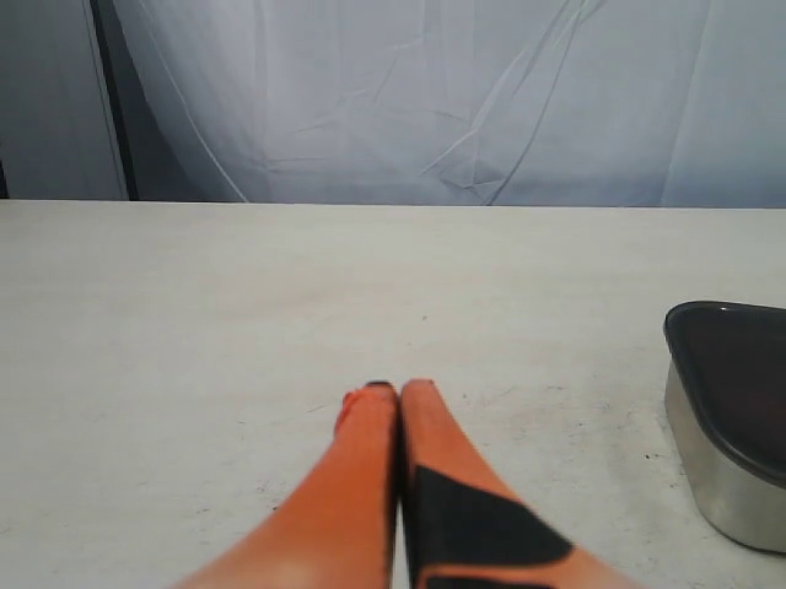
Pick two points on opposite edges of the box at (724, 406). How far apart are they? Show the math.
Physical span: about 15.0 cm
Edges: (724, 302), (724, 535)
Span in the image = 535 - 302 = 233 px
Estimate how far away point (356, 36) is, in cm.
67.1
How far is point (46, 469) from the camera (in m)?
0.353
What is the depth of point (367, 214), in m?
0.681
